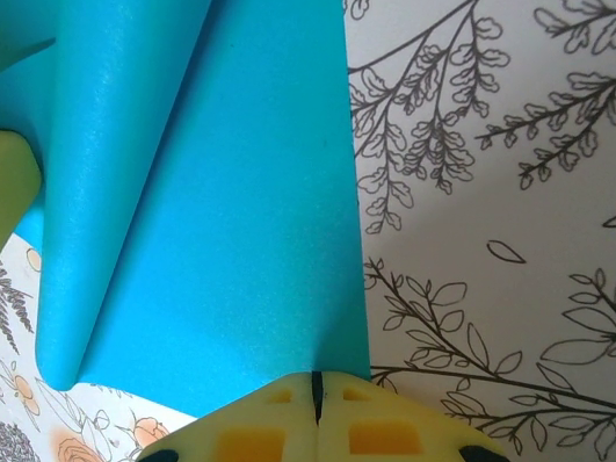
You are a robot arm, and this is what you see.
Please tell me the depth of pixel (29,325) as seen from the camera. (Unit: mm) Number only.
154
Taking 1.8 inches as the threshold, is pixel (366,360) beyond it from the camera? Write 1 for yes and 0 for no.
1
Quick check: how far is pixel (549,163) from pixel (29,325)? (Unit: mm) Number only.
163
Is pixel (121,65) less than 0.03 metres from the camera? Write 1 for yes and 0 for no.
0
